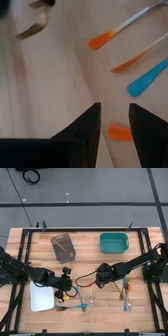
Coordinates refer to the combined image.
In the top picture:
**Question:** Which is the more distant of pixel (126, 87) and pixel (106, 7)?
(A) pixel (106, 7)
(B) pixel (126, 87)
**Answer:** A

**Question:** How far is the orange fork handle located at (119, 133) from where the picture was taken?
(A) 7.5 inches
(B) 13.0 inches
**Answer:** A

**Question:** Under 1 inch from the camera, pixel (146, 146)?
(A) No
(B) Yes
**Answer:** A

